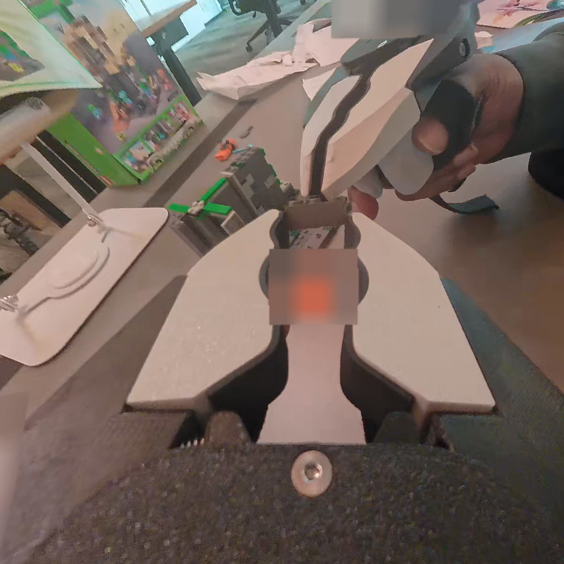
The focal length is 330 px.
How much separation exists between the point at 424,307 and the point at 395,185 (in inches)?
3.65

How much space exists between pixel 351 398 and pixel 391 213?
25.6 cm

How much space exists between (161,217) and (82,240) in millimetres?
131

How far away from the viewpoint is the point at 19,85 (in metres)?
0.32

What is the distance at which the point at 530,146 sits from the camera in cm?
21.3

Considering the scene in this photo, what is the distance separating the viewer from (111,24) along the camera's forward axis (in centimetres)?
49.0

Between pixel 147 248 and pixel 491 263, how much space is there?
37.9 cm

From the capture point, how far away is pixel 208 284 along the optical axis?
0.303 ft

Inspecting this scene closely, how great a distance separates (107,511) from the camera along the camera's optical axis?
52 millimetres

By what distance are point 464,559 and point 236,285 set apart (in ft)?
0.22

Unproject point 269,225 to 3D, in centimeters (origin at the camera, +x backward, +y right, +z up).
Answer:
(-11.5, -0.4, 2.1)

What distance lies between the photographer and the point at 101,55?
485 mm

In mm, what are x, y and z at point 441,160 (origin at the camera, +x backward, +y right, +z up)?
(-160, 84, 64)

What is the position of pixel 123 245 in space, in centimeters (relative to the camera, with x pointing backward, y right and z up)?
(-45.3, -20.1, 5.3)

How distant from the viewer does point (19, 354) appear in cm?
39.6

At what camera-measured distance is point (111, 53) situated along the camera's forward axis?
49.6 centimetres

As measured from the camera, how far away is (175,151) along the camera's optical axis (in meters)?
0.59
